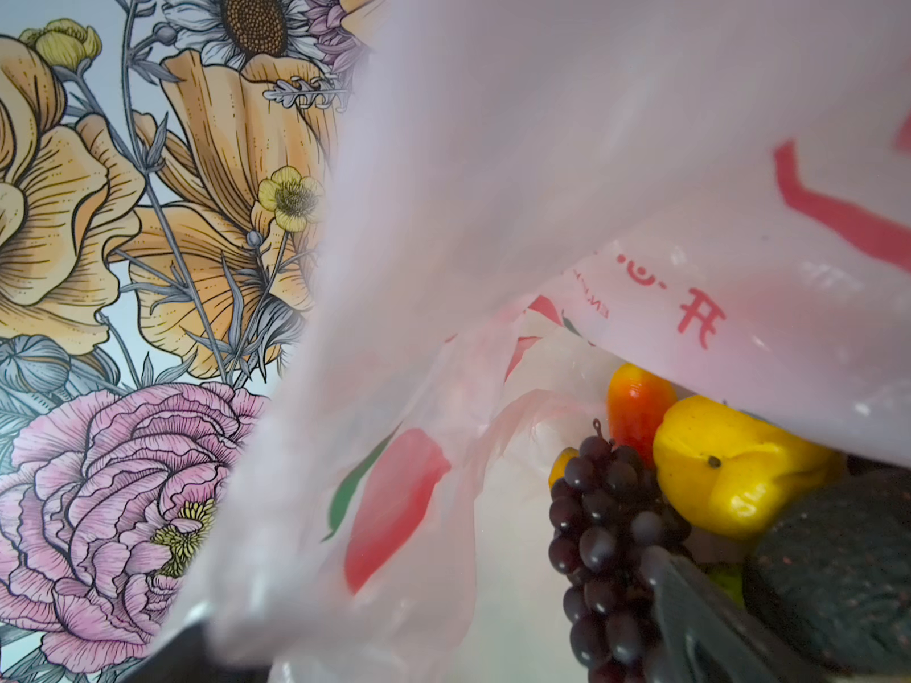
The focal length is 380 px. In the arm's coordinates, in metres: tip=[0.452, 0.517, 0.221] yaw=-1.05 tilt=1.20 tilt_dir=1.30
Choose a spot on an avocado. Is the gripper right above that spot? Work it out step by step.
Avocado: at (886, 575)
Going straight down, the gripper lands at: (763, 535)
Offset right in the image ≈ 0.039 m
Offset up in the image ≈ -0.005 m
Image right, in the arm's axes = (cos(yaw), sin(yaw)) = (cos(-1.05), sin(-1.05)) = (0.498, -0.867)
Image up, in the arm's axes = (-sin(yaw), cos(yaw)) = (0.867, 0.498)
Move = offset right · image right + offset up · image up = 0.039 · (0.498, -0.867) + (-0.005) · (0.867, 0.498) = (0.015, -0.036) m
New position = tip + move = (0.452, 0.517) + (0.015, -0.036) = (0.467, 0.481) m
Length of the move = √(0.015² + (-0.036)²) = 0.039 m
Lined up (within 0.02 m)? 0.039 ≥ 0.02, so no
